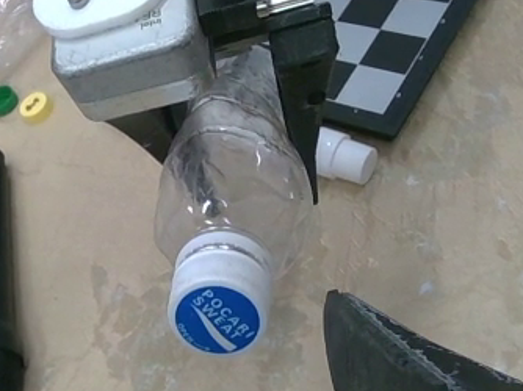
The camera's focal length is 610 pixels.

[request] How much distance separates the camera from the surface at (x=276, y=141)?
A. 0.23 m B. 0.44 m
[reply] A
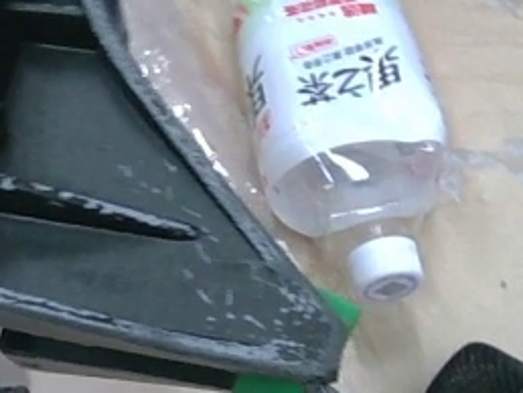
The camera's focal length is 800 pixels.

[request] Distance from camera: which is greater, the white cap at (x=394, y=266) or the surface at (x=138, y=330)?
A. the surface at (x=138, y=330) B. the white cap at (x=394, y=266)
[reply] B
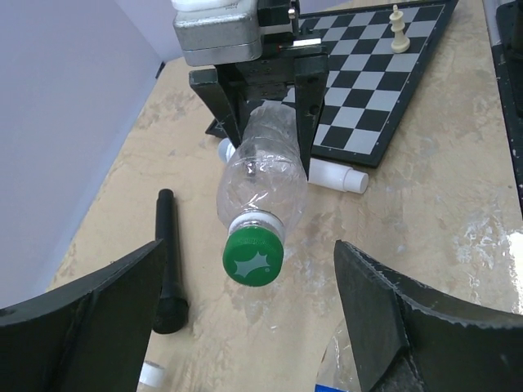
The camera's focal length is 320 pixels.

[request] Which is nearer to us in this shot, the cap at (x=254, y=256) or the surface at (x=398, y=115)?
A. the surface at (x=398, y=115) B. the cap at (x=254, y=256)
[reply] B
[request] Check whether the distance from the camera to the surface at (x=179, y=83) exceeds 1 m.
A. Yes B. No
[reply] B
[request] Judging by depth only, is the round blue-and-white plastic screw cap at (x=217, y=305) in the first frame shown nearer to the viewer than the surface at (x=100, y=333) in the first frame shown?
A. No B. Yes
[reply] B
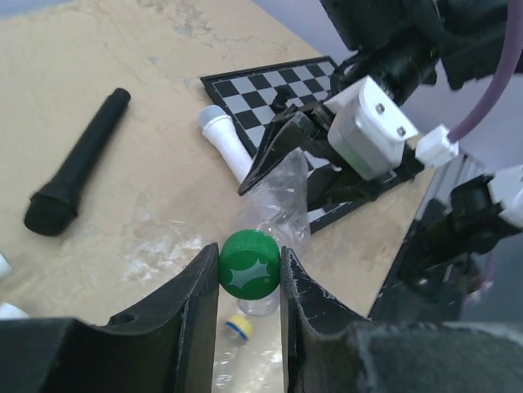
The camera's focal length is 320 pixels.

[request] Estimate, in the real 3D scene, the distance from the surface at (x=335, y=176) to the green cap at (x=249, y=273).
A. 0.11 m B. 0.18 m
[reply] B
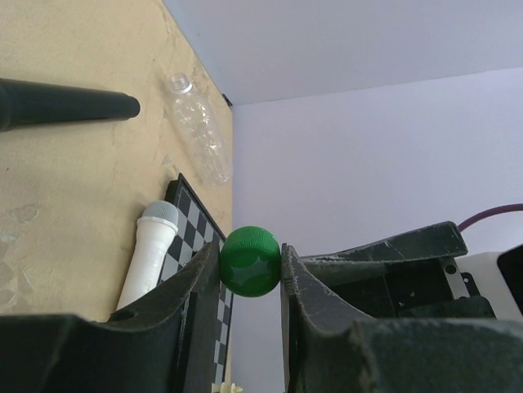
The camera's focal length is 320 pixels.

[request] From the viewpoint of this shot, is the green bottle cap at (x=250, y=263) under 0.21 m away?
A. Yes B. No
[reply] A
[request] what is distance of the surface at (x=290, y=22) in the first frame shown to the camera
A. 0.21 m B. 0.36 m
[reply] A
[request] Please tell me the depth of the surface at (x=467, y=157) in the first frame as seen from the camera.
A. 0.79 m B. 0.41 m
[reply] B
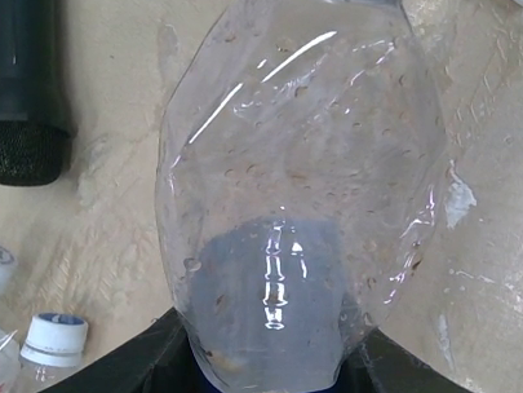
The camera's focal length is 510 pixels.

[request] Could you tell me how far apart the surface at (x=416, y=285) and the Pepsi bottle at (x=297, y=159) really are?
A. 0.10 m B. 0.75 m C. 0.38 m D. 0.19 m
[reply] D
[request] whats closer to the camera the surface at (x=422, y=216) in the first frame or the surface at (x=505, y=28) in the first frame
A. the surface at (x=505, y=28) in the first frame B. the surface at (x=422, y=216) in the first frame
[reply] B
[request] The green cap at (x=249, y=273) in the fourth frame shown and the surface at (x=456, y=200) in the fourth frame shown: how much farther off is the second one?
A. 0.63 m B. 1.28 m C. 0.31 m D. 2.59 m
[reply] C
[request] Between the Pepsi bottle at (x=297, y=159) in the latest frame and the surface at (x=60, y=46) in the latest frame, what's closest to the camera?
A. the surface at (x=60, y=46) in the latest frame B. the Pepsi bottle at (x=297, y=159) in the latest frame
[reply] B
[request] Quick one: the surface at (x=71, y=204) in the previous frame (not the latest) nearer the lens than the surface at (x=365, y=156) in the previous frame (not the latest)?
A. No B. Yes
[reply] B
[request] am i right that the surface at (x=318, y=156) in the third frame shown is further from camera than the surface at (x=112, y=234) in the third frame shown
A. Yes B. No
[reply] B
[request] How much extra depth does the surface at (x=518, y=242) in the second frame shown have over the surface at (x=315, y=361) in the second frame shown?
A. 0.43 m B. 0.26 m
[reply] B
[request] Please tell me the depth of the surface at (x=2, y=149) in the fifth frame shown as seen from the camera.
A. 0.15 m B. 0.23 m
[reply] B
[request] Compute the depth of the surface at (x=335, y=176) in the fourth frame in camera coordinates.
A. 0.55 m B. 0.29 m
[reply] B
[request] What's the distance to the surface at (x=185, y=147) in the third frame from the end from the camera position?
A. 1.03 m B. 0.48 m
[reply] B
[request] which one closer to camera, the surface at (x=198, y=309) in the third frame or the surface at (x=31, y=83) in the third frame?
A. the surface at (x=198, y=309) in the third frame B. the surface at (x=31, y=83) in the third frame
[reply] A
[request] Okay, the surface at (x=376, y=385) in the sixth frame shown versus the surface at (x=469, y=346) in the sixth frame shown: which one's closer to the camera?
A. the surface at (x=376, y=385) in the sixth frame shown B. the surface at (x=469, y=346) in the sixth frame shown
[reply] A
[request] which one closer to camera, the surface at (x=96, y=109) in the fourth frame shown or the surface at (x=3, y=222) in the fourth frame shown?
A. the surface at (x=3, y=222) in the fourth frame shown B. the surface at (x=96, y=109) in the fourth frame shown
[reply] A
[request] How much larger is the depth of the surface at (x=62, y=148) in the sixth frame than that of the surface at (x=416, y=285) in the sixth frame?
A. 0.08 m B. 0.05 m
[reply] B
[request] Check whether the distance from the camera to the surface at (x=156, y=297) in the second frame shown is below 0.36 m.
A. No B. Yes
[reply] B
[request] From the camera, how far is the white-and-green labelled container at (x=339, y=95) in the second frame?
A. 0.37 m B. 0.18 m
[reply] A
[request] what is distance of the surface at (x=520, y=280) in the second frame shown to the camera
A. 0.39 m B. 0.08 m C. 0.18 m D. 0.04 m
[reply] A
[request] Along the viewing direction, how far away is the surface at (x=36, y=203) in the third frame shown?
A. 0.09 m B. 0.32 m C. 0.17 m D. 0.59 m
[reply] D
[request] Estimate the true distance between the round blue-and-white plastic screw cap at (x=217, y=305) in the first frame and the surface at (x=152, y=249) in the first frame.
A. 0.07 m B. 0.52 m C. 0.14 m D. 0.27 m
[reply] D
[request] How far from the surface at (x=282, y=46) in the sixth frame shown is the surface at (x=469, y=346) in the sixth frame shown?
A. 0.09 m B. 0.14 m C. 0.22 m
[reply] C
